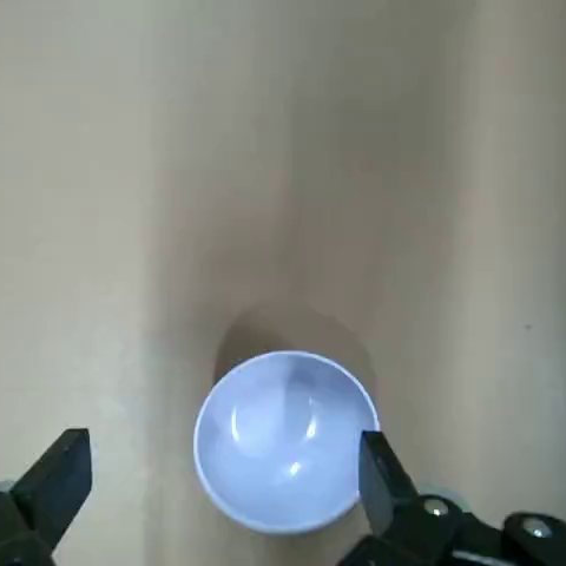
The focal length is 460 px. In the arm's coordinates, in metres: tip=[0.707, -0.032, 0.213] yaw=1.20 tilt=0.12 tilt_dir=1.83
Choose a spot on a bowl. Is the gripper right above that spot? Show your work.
Bowl: at (280, 425)
Where the gripper would land: (221, 335)
Error right in the image ≈ 0.047 m
Error up in the image ≈ -0.073 m
Image right, in the arm's axes = (cos(yaw), sin(yaw)) = (cos(1.20), sin(1.20)) = (0.362, 0.932)
Image up, in the arm's axes = (-sin(yaw), cos(yaw)) = (-0.932, 0.362)
Move = error right × image right + error up × image up = 0.047 × (0.362, 0.932) + (-0.073) × (-0.932, 0.362) = (0.085, 0.017) m
Goal = tip + move = (0.707, -0.032) + (0.085, 0.017) = (0.792, -0.015) m
Length of the move = √(0.085² + 0.017²) = 0.087 m
Lined up (within 0.02 m)? 0.087 ≥ 0.02, so no
